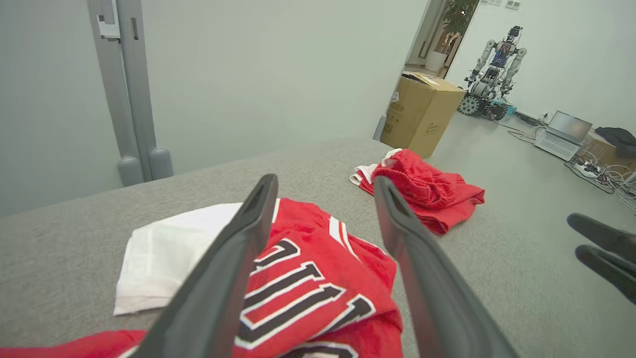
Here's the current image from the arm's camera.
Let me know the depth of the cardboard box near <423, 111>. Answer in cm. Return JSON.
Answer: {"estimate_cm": 102.0}
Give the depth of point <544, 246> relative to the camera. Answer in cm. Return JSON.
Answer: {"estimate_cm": 31.6}
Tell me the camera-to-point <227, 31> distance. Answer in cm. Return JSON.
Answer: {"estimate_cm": 48.5}
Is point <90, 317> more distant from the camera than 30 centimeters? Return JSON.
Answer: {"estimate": false}
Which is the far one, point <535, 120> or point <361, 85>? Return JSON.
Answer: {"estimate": "point <535, 120>"}
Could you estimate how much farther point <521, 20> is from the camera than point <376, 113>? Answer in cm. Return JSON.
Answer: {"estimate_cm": 147.6}
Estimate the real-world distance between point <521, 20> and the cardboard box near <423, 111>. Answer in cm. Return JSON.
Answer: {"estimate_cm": 272.4}
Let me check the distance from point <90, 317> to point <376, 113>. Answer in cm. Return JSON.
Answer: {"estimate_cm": 105.5}
